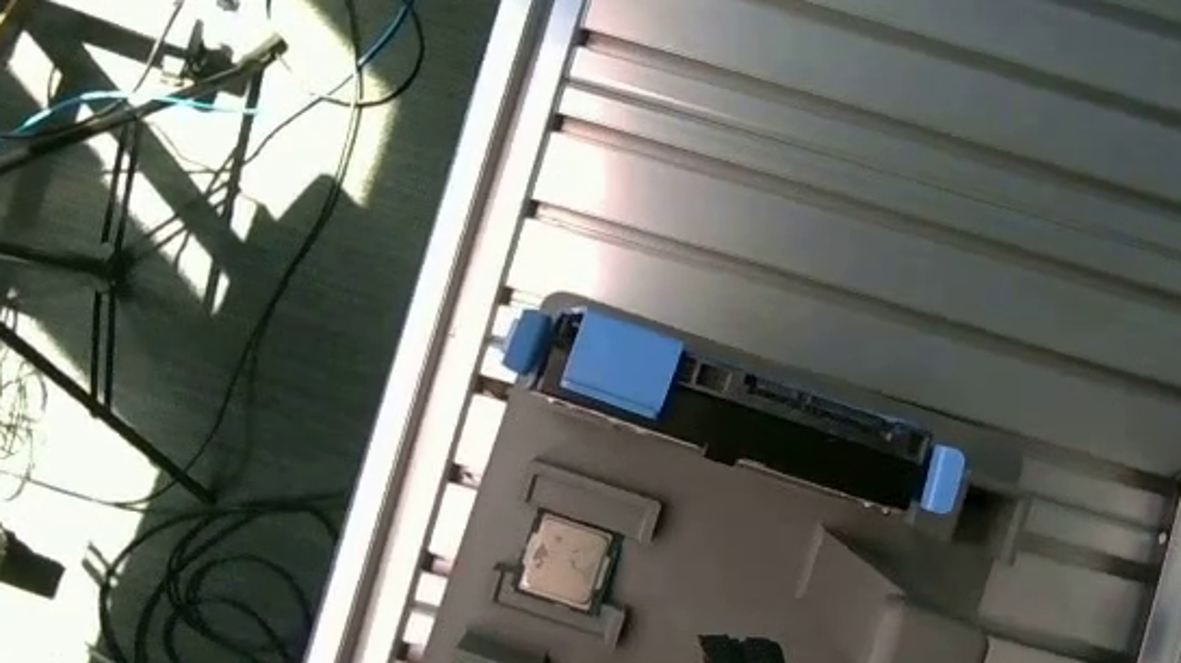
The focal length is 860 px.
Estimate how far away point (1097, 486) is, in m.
0.38
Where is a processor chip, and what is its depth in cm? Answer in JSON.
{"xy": [566, 564], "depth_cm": 35.5}
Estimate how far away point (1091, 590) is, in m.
0.37
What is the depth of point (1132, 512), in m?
0.38
